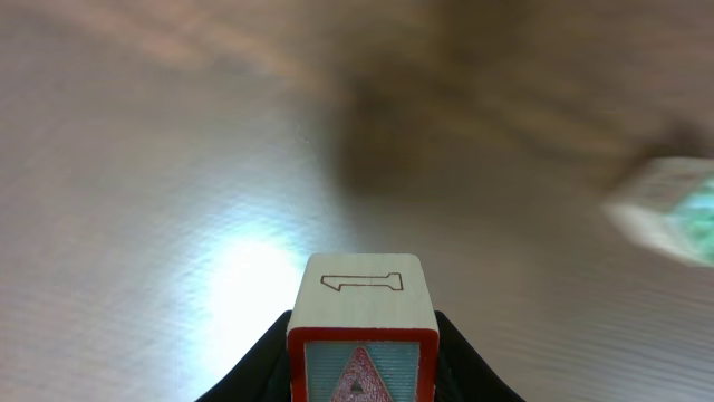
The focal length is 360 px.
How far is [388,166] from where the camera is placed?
0.508 feet

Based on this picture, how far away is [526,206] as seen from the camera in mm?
161

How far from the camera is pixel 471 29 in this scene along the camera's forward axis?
5.72 inches

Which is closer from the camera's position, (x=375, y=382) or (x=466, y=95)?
(x=375, y=382)

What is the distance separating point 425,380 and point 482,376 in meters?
0.016

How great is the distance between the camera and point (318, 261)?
3.68 inches

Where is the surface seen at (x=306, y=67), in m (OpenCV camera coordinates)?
(-0.022, -0.054, 0.146)

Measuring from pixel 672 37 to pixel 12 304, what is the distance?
1.009 ft

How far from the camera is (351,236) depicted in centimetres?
16.0

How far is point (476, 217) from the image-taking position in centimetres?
16.1

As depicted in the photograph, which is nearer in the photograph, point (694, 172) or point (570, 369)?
point (694, 172)

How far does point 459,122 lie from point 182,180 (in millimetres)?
119

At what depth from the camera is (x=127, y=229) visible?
0.509 ft

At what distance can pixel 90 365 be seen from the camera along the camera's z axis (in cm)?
16.7

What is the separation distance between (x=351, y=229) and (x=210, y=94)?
8.1 centimetres

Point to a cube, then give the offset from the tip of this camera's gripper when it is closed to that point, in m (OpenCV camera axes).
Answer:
(359, 325), offset (0.001, -0.010, -0.024)

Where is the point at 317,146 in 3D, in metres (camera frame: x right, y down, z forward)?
(-0.018, -0.023, 0.152)
